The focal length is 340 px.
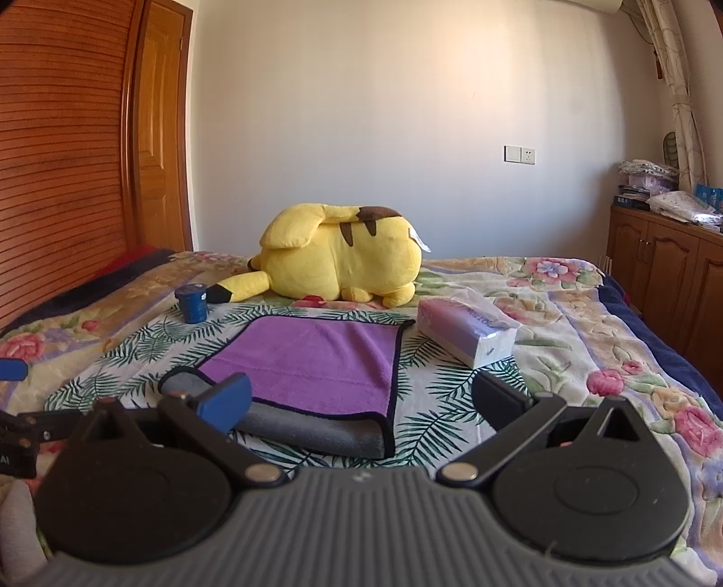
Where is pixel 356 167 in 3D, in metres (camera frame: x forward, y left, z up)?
(1.683, 0.039, 0.684)

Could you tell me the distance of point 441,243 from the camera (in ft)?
5.719

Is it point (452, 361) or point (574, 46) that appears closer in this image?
point (452, 361)

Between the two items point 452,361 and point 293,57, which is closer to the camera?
point 452,361

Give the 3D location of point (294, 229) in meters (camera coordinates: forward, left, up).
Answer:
(0.734, 0.156, 0.152)

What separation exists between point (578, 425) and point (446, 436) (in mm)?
294

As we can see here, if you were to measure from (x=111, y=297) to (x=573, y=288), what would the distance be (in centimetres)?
123.9

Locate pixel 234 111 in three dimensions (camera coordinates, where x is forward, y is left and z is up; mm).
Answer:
(1664, 769, 1102)

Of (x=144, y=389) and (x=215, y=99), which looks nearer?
(x=144, y=389)

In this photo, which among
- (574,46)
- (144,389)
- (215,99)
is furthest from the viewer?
(215,99)

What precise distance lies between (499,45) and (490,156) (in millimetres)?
658

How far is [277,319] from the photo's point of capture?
62.4 cm

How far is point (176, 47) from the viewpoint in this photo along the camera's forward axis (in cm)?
140.5

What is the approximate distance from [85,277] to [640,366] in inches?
53.73

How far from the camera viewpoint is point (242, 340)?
54.0 centimetres

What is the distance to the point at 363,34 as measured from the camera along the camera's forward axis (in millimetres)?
1402

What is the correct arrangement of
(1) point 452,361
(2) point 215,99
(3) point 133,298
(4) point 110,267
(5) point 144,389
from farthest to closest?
(2) point 215,99
(4) point 110,267
(3) point 133,298
(1) point 452,361
(5) point 144,389

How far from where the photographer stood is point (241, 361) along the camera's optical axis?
47.5 cm

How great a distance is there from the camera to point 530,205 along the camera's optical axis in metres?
1.573

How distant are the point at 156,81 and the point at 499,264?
6.597 ft

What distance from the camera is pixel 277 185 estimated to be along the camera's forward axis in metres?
1.791

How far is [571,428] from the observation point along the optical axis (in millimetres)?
73

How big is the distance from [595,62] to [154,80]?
250.3 cm
